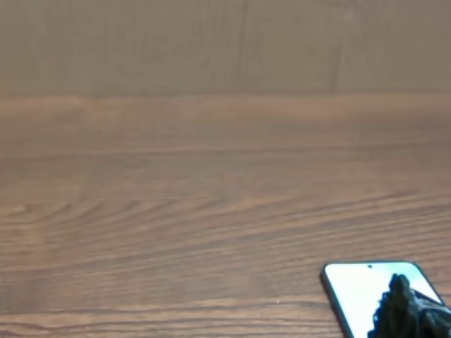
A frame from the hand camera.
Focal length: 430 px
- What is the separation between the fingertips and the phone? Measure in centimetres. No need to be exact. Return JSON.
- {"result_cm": 26}
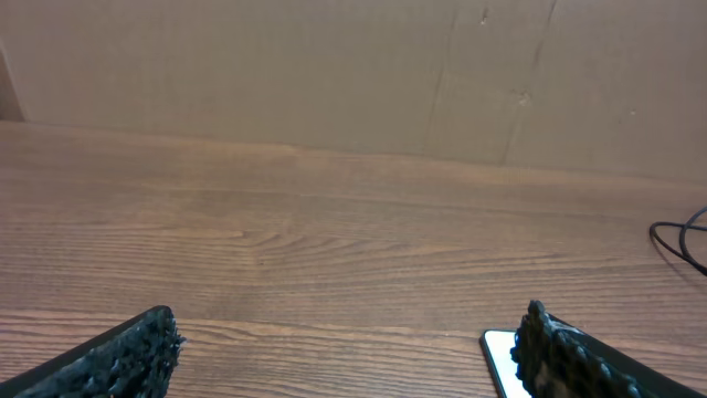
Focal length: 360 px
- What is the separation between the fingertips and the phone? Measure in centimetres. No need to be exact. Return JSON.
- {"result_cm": 25}
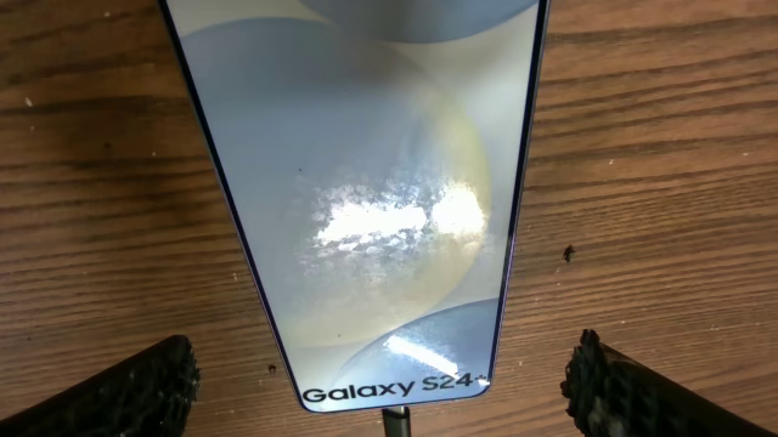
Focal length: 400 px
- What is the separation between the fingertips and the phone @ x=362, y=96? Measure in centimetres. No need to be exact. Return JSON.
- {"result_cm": 6}
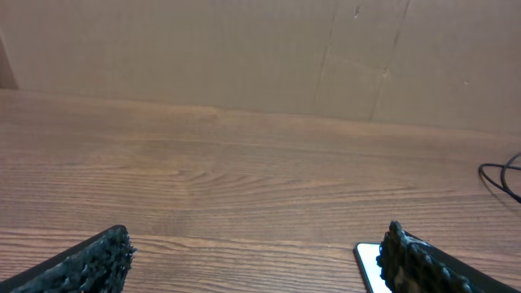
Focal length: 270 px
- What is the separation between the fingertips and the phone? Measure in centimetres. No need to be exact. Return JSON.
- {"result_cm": 25}
